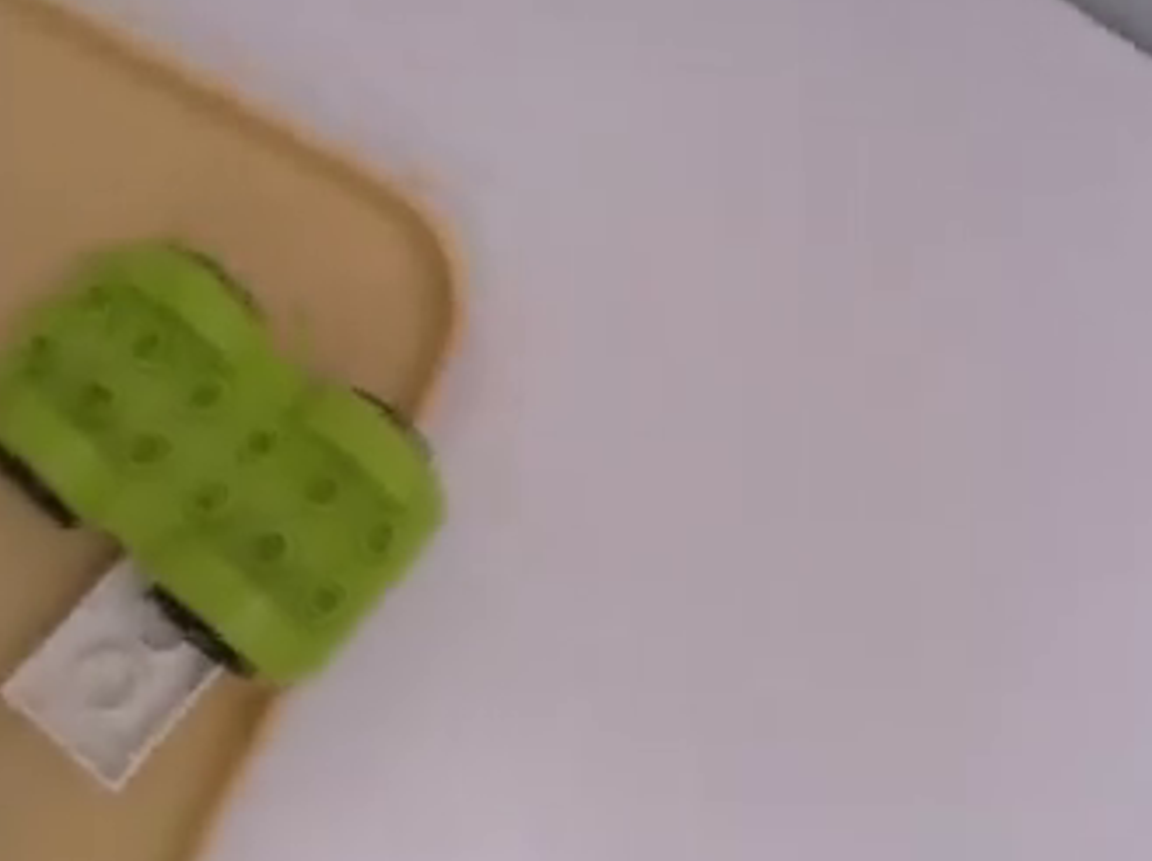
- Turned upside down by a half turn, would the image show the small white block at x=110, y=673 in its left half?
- No.
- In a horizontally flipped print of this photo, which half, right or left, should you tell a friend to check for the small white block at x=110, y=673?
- Right.
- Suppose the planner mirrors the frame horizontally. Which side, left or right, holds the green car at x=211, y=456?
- Right.
